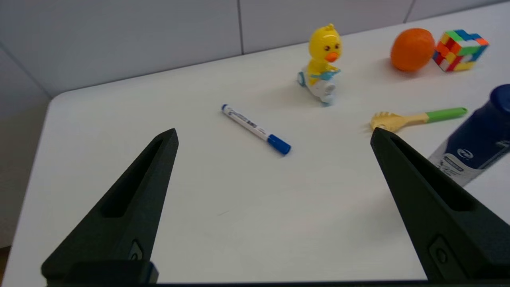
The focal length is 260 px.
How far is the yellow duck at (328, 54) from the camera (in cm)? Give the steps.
Real size ≈ 4.8 cm
Endpoints: (309, 53), (340, 56)
Size in the image = √((340 - 309)² + (56 - 53)²) = 31 px
Distance from the camera = focal length × real size / size in the image = 260 × 4.8 / 31 = 40.3 cm
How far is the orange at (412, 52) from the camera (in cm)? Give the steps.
Real size ≈ 7.7 cm
Endpoints: (412, 28), (412, 71)
Size in the image = 71 - 28 = 43 px
Distance from the camera = focal length × real size / size in the image = 260 × 7.7 / 43 = 46.6 cm
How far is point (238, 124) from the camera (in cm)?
44.9
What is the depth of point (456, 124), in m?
0.43
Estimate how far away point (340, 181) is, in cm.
37.7
